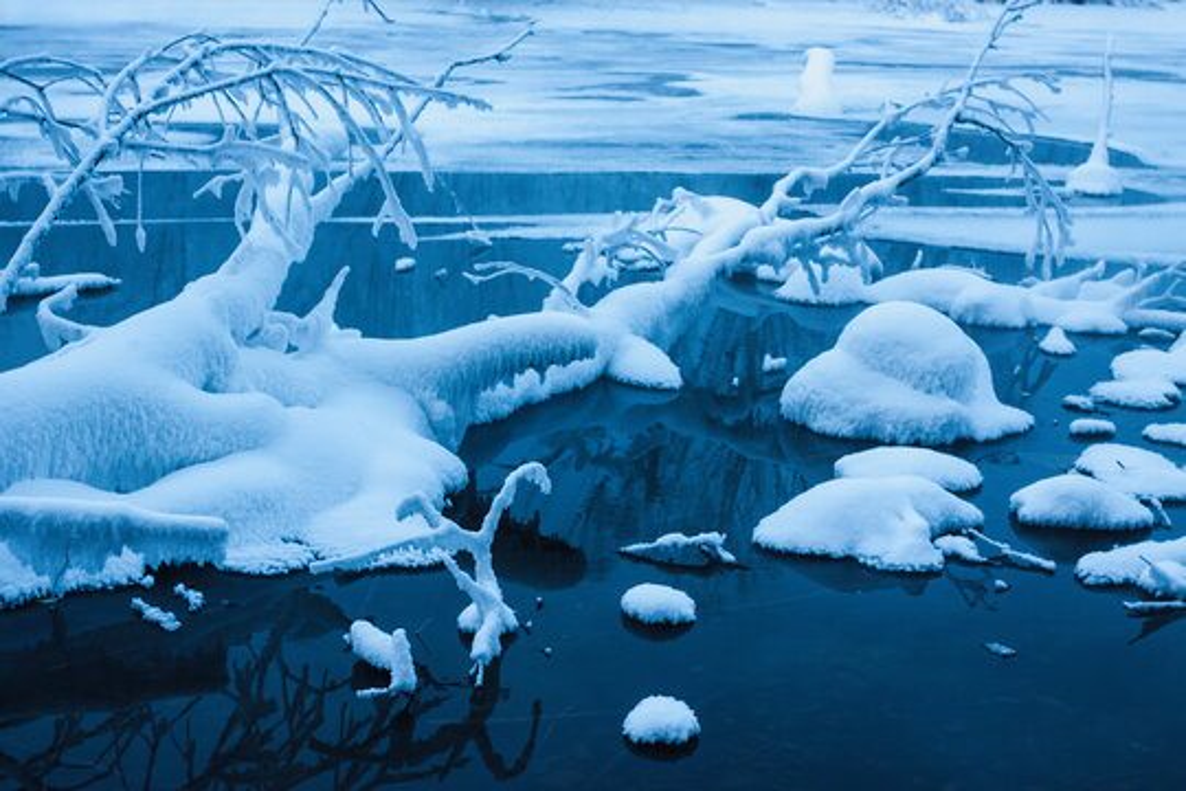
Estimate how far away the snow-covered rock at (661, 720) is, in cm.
466.8
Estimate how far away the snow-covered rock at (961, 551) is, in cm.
636.7
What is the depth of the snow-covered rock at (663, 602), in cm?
571.5
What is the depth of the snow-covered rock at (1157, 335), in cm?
1105.5
